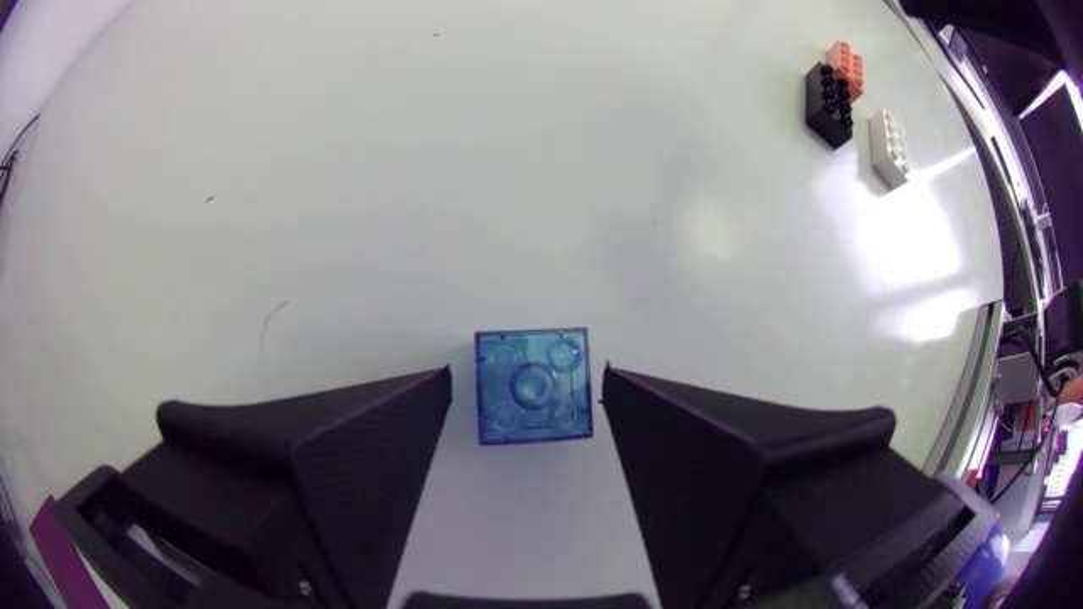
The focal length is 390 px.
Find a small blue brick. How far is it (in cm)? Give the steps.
Pixel: (532, 362)
Endpoints: (478, 388), (589, 383)
Apparent span = sqrt((589 - 478)^2 + (388 - 383)^2) = 111 px
Physical span: about 3.4 cm
Depth = focal length * physical span / apparent span = 390 * 3.4 / 111 = 11.9 cm
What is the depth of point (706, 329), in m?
0.148
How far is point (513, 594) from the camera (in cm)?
11.5
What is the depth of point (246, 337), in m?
0.130
